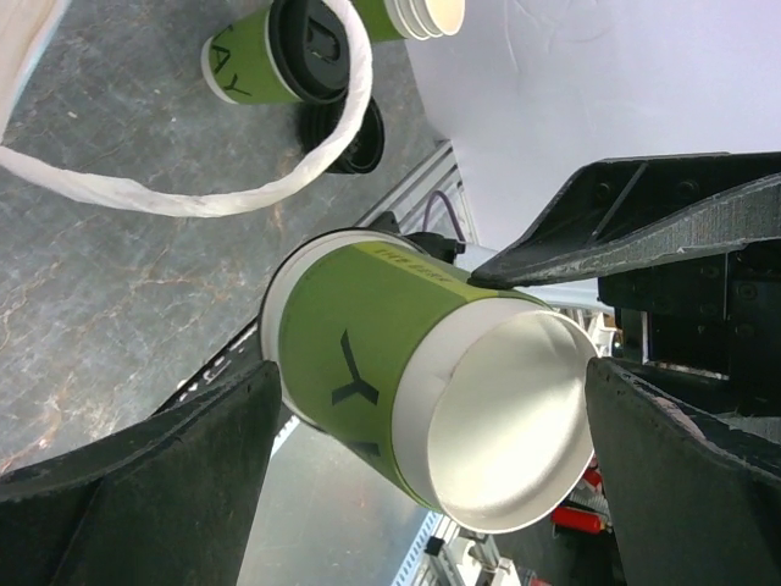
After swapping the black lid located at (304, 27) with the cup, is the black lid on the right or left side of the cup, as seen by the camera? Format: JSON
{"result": "right"}

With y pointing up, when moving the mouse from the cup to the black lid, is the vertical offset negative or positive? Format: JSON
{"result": "positive"}

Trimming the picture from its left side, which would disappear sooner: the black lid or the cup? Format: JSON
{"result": "the black lid"}

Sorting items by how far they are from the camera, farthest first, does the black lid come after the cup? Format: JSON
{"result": "no"}

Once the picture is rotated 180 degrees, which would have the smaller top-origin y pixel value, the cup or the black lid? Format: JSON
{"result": "the cup"}

